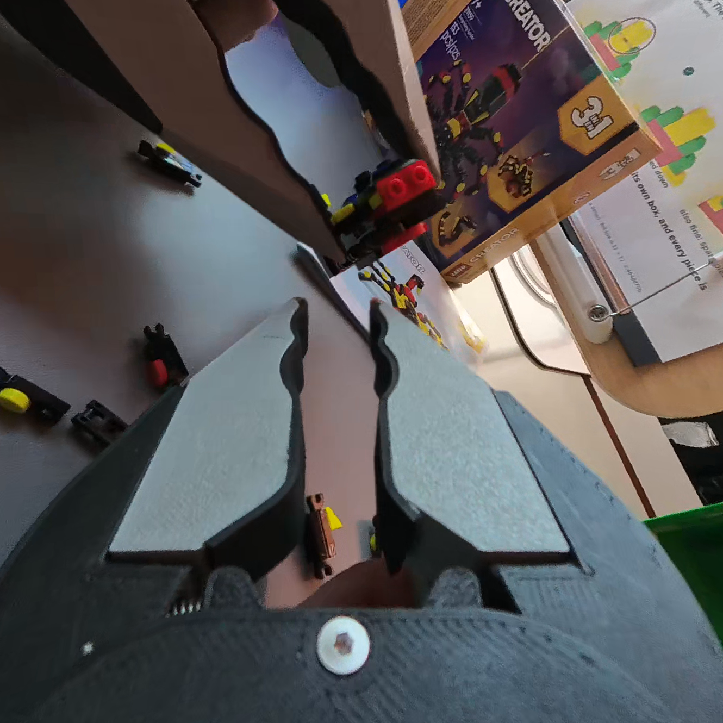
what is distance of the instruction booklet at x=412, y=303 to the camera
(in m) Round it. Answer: 0.27 m
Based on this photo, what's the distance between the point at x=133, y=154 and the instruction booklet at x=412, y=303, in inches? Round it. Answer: 7 in
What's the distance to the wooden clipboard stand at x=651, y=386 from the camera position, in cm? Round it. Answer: 29 cm
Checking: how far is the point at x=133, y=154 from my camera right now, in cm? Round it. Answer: 18 cm
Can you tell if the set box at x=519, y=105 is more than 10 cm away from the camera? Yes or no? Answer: Yes
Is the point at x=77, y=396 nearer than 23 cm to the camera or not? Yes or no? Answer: Yes
